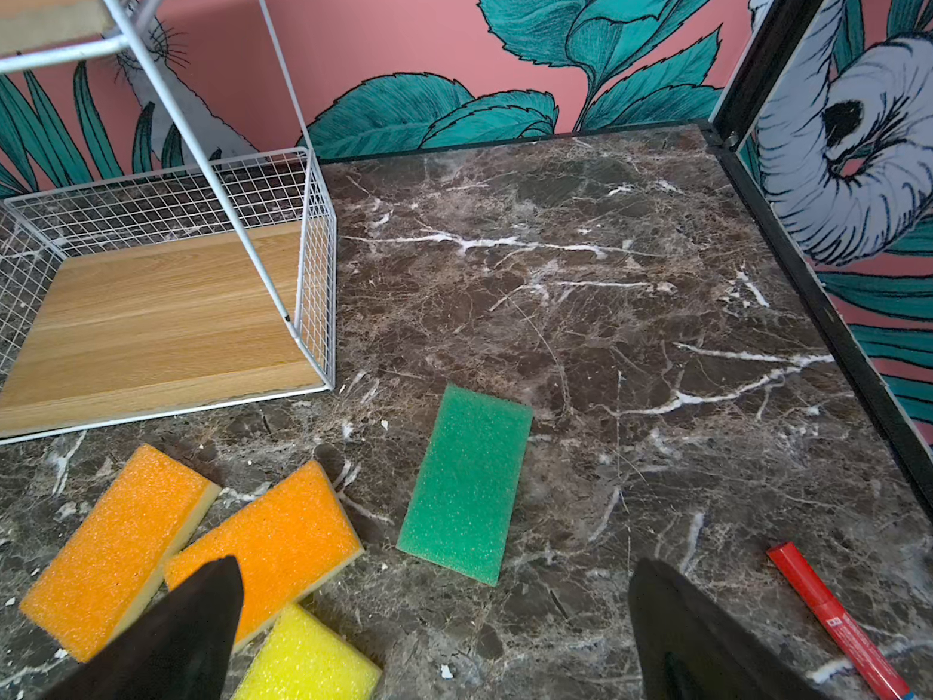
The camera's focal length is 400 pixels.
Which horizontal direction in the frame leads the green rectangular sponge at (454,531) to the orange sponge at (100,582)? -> Left.
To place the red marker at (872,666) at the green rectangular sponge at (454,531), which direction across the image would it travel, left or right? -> Left.
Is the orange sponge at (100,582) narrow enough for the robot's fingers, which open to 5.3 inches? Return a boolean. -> True
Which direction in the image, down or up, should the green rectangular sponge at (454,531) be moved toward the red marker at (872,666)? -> Down.
